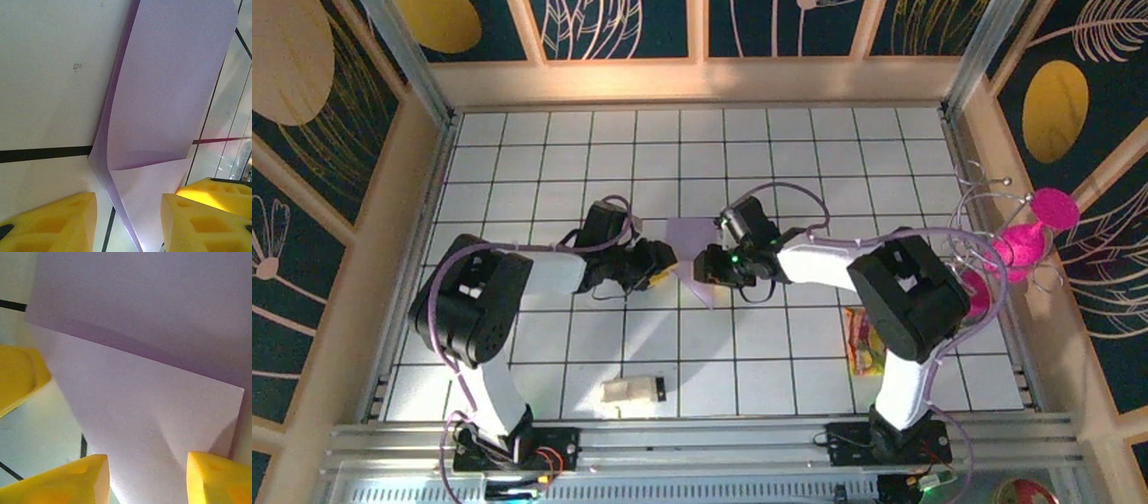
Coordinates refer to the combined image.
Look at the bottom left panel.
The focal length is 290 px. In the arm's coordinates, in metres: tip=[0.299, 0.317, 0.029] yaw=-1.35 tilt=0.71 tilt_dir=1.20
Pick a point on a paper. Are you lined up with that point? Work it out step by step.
Paper: at (163, 277)
Spot straight below the gripper: (170, 452)
Error right in the image ≈ -0.001 m
Error up in the image ≈ 0.062 m
Image right, in the arm's axes = (cos(yaw), sin(yaw)) = (cos(-1.35), sin(-1.35)) = (0.219, -0.976)
Image up, in the arm's axes = (-sin(yaw), cos(yaw)) = (0.976, 0.219)
Move = error right * image right + error up * image up = -0.001 * (0.219, -0.976) + 0.062 * (0.976, 0.219) = (0.060, 0.015) m
Target = tip + move = (0.299, 0.317) + (0.060, 0.015) = (0.359, 0.332) m
Length of the move = sqrt(0.060^2 + 0.015^2) = 0.062 m
Lined up (within 0.02 m)? 0.062 >= 0.02, so no
